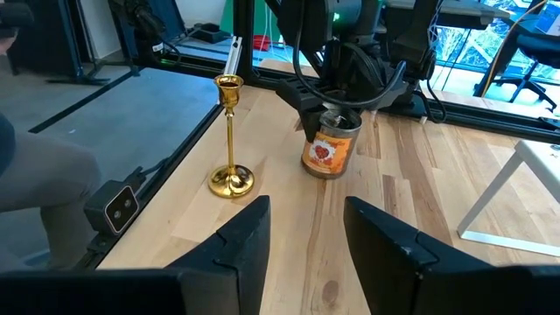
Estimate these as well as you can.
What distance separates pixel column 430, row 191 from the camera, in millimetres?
about 449 millimetres
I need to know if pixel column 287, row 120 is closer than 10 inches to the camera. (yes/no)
no
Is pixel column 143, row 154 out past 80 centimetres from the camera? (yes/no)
yes
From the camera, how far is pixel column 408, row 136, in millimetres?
about 570 millimetres
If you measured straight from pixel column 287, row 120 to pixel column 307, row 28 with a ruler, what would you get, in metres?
about 0.298 metres
